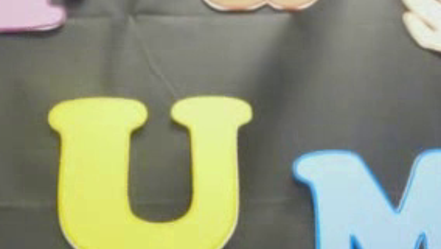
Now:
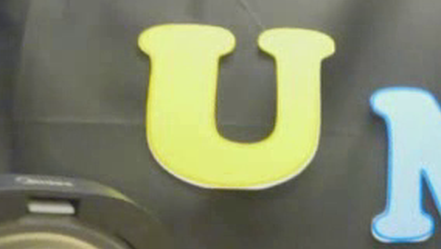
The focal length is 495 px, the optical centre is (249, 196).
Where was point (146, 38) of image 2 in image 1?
[56, 114]
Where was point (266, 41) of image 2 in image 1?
[179, 111]
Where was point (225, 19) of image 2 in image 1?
[138, 89]
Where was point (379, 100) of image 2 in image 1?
[303, 166]
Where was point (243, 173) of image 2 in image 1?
out of view
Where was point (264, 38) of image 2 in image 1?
[178, 108]
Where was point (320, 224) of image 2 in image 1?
out of view
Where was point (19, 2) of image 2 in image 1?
out of view
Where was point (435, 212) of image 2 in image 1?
out of view
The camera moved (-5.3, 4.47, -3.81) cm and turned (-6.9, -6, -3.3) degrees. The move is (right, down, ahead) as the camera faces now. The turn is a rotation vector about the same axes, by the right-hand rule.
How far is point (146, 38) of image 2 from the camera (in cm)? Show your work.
In image 1: (56, 114)
Lens distortion: too large to triangulate
Depth ~ 86.5 cm
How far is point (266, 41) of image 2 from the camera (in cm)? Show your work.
In image 1: (179, 111)
Lens distortion: too large to triangulate
Depth ~ 88.8 cm
